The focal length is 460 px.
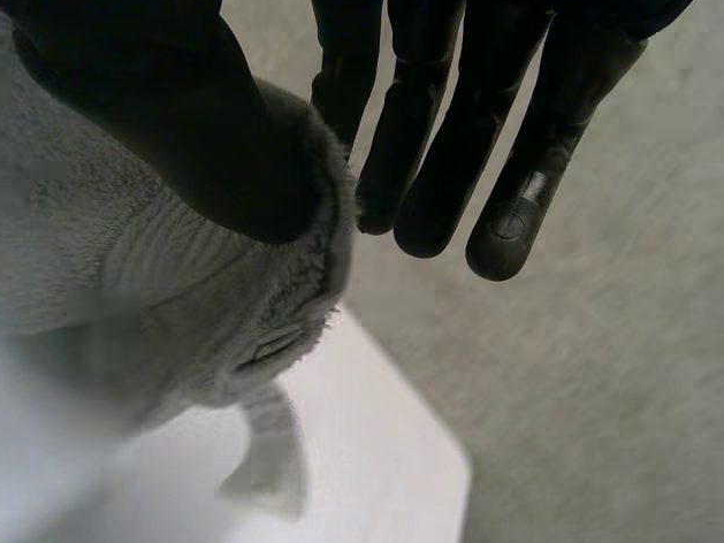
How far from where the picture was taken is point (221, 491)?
0.47 m

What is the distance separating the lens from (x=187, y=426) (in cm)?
48.5

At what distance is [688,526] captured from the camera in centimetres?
68.3

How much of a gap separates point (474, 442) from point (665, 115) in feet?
1.87

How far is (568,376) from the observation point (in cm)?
70.4

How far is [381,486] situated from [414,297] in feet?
0.97

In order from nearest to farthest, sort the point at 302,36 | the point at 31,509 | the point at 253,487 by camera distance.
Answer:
the point at 31,509 < the point at 253,487 < the point at 302,36

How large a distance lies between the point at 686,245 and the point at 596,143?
18.5 cm

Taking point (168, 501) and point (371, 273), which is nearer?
point (168, 501)

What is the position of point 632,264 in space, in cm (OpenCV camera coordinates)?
(38.4, -1.1, 64.4)

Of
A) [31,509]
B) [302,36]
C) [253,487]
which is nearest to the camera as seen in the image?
[31,509]

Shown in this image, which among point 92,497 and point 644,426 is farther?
point 644,426

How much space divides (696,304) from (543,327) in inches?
7.94

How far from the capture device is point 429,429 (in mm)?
753

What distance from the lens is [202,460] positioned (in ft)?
1.56

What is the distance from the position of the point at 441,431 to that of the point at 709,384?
0.40m

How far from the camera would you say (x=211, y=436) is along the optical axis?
497 millimetres

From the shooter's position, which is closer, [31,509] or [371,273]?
[31,509]

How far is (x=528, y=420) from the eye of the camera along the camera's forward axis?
0.74 meters

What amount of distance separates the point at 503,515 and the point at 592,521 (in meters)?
0.14

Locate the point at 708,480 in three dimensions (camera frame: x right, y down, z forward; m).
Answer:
(0.504, 0.304, 0.662)

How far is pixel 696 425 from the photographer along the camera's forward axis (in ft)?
2.15

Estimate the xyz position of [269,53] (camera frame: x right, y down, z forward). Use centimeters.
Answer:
(-15.8, -37.5, 77.1)
